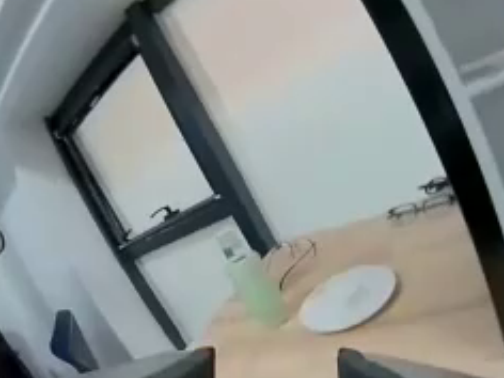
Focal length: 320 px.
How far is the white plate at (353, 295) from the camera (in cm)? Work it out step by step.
Physical size ≈ 14.9 cm
Edges: (302, 322), (394, 276)
Size in pixels = √((394 − 302)² + (322 − 276)²) = 103 px
Distance from the camera = focal length × physical size ÷ size in pixels = 320 × 14.9 ÷ 103 = 46.3 cm
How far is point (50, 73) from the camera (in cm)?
126.3
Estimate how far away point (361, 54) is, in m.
0.924
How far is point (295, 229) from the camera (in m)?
1.246
